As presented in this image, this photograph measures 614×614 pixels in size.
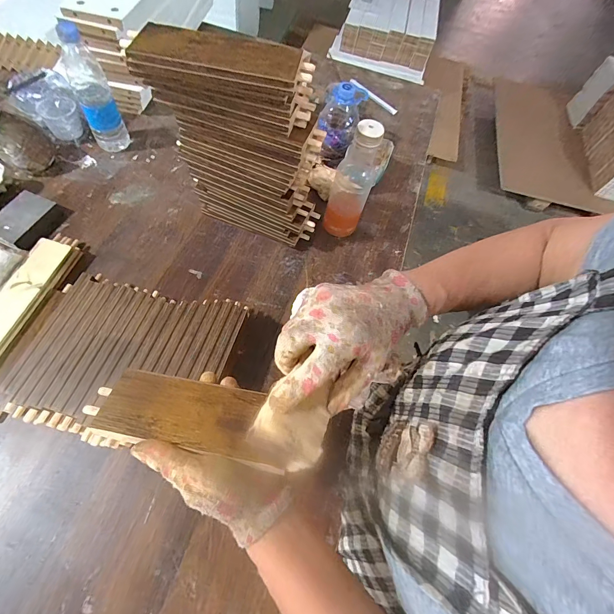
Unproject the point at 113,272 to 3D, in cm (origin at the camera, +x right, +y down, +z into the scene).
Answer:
(-31.8, -5.8, 52.3)

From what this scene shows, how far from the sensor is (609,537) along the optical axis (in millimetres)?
160

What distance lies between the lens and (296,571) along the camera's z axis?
26.5 centimetres

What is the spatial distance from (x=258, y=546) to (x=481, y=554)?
0.528ft

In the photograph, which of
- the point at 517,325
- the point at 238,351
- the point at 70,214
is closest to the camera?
the point at 517,325

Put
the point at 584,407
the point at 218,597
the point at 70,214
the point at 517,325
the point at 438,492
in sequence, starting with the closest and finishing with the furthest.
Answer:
the point at 584,407, the point at 438,492, the point at 517,325, the point at 218,597, the point at 70,214

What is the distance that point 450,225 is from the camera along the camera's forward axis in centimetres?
171.2

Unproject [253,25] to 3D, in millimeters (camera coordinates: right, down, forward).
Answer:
(-326, -1684, 1911)

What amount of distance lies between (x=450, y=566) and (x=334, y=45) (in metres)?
2.03

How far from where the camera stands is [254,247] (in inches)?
23.25

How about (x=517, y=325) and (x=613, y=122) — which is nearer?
(x=517, y=325)

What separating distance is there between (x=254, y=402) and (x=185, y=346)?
0.16 m

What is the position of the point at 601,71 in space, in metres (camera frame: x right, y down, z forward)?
(1.469, -1.185, 1.725)

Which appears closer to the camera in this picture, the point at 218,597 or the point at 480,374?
the point at 480,374

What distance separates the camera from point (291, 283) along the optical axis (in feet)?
1.87

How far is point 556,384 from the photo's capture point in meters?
0.21

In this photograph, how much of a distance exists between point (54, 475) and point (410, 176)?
0.80 m

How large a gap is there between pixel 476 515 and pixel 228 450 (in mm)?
184

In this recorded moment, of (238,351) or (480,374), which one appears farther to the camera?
(238,351)

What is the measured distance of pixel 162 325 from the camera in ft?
1.44

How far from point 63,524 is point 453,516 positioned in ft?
1.41

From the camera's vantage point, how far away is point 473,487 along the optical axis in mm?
207

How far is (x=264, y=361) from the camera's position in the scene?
0.51m
